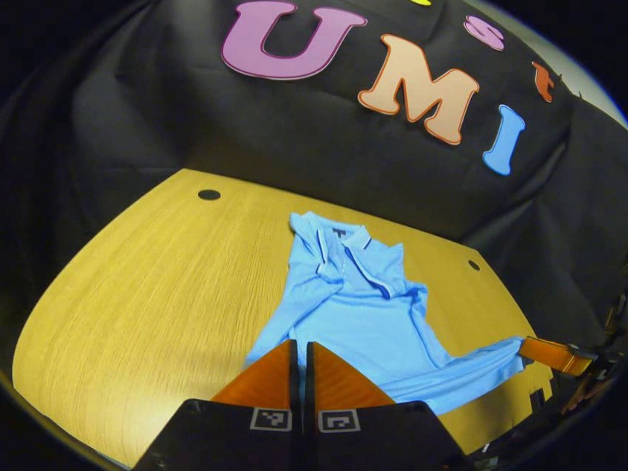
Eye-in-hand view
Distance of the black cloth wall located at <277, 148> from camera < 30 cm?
no
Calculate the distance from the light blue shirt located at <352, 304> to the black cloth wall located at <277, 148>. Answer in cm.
45.1 cm
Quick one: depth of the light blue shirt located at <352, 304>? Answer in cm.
34.8 cm
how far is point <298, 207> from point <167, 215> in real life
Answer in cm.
31.7 cm
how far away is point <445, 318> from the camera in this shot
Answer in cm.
38.5 cm
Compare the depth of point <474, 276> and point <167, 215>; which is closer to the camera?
point <167, 215>
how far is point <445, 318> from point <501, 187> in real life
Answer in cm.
59.5 cm
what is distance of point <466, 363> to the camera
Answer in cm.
26.5 cm
